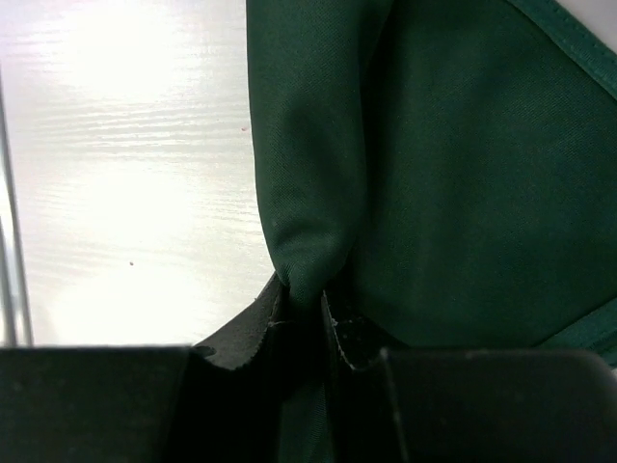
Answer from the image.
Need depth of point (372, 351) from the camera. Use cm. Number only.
8.0
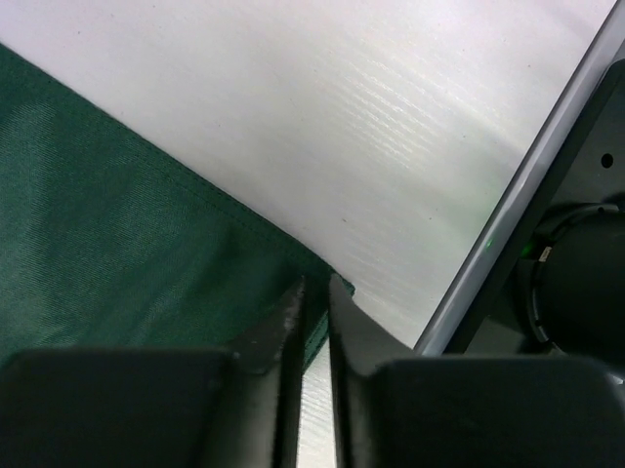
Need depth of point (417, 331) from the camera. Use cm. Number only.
16.0
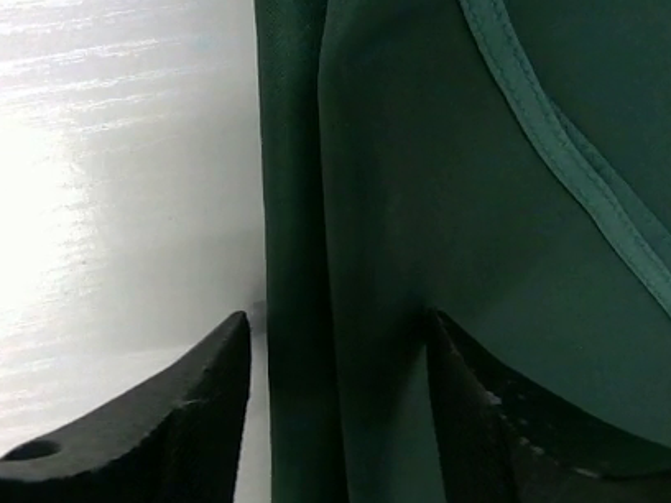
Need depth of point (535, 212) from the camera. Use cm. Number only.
15.4
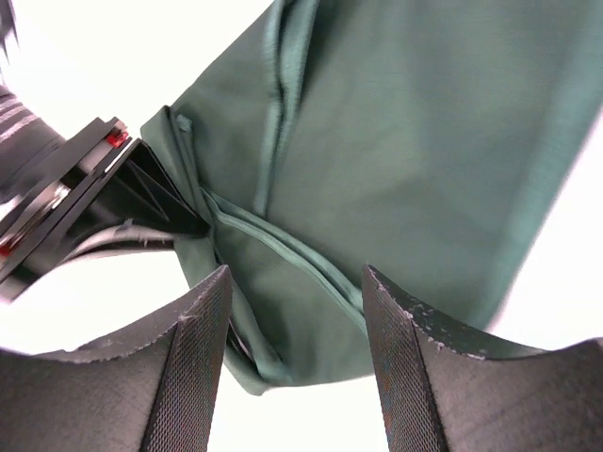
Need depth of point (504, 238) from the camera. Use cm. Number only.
17.8
